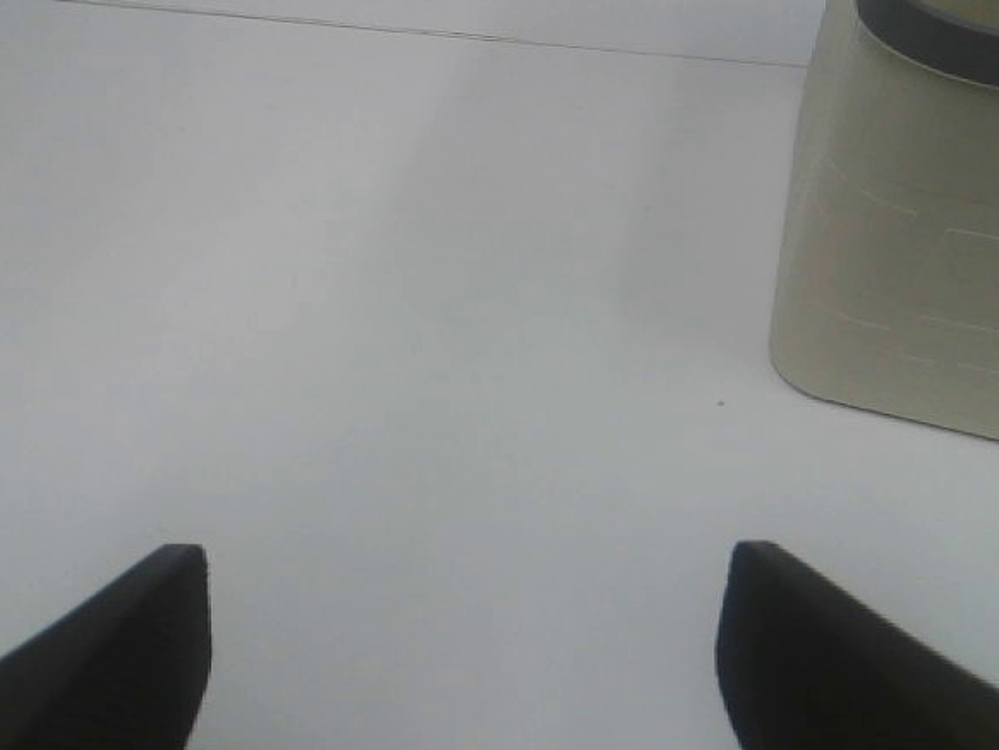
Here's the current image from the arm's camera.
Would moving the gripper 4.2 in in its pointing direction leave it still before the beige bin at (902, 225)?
yes
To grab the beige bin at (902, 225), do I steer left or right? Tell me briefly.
With respect to the fingers, the beige bin at (902, 225) is located on the right.
